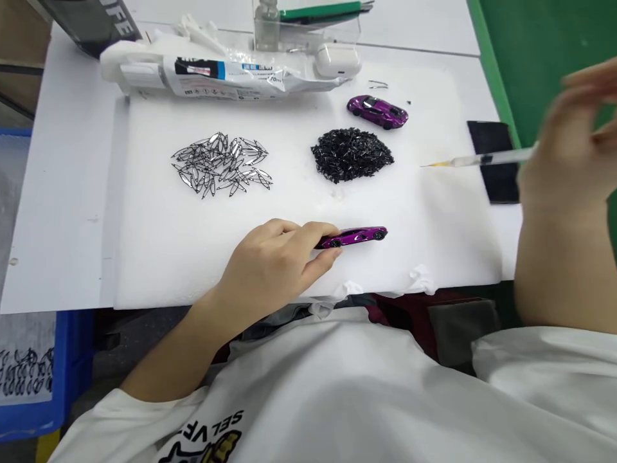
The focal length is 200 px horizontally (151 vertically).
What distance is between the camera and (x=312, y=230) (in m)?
0.16

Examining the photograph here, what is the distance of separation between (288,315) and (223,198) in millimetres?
245

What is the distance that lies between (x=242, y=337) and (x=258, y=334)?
0.02m

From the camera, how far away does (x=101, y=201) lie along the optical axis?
192 mm

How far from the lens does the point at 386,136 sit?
26.3cm

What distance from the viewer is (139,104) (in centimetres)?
19.9

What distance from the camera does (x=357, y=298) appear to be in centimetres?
36.7

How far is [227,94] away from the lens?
0.22 meters

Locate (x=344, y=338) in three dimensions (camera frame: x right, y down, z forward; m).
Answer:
(0.045, 0.183, 0.265)

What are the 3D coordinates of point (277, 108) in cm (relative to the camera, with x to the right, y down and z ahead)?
(-3.7, -19.2, 23.8)

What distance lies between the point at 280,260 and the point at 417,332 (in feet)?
2.95

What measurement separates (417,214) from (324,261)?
14.5cm

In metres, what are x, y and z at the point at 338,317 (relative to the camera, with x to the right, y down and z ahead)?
(0.045, 0.176, 0.318)

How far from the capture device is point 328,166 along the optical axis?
0.752ft

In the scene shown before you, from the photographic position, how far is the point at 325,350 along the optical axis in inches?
8.93

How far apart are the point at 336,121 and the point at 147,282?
1.019 feet

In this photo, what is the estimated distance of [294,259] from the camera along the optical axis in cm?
14.5
